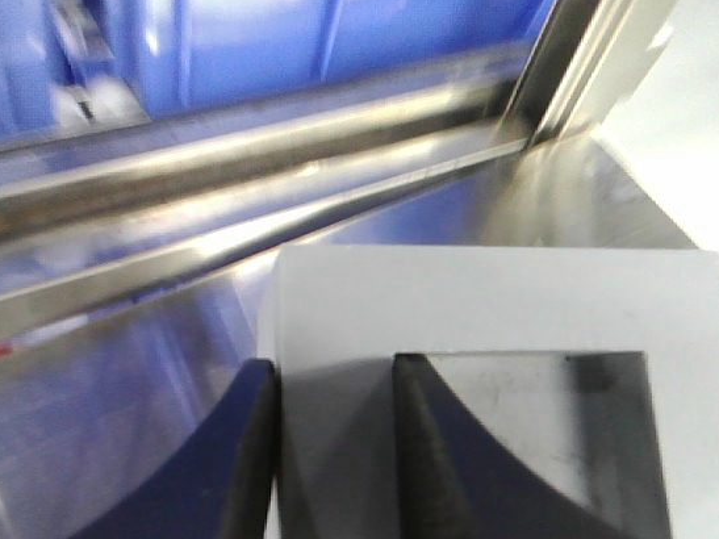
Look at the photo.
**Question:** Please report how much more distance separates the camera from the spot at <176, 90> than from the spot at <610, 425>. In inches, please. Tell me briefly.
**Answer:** Roughly 10.6 in farther from the camera.

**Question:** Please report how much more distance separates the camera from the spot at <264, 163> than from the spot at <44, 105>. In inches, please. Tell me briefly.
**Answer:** Roughly 2.3 in farther from the camera.

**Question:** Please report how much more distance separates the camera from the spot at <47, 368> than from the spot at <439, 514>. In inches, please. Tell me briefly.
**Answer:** Roughly 10.3 in farther from the camera.

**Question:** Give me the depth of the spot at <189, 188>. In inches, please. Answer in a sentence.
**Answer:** That's 15.7 in.

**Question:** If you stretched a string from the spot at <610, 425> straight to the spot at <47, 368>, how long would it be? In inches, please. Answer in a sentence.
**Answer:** That's roughly 12.1 in.

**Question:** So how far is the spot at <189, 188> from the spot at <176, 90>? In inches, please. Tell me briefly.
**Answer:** Somewhere around 2.5 in.

